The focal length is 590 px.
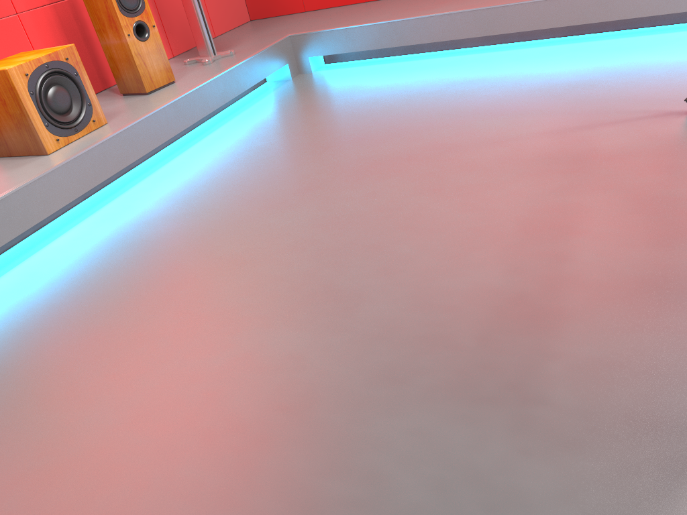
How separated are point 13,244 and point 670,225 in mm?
2320

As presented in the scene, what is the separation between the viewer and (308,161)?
2.48m

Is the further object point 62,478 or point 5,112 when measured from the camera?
point 5,112

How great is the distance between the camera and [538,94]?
102 inches

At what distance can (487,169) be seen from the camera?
206 centimetres

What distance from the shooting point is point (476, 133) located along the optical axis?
2361 mm

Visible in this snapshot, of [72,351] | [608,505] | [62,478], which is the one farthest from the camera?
[72,351]

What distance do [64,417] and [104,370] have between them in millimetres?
159

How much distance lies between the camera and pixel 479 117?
252 cm

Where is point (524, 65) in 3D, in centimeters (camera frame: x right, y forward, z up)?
(92, 301, 97)

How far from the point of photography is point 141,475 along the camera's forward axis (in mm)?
1188

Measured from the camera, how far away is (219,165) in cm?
268

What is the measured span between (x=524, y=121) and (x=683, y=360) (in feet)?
4.67

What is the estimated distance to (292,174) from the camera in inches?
94.5

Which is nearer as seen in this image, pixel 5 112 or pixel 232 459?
pixel 232 459

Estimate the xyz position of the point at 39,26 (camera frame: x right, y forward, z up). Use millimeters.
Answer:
(-1573, 3076, 1195)

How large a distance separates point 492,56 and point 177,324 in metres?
2.45

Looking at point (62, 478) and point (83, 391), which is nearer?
point (62, 478)

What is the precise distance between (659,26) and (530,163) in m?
1.71

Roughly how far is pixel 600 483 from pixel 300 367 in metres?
0.66

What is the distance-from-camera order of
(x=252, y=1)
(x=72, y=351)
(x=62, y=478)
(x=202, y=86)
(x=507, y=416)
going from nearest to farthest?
(x=507, y=416) → (x=62, y=478) → (x=72, y=351) → (x=202, y=86) → (x=252, y=1)

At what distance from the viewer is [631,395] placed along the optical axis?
110 cm

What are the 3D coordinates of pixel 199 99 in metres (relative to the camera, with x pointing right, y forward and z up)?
(-0.73, 3.03, 0.80)
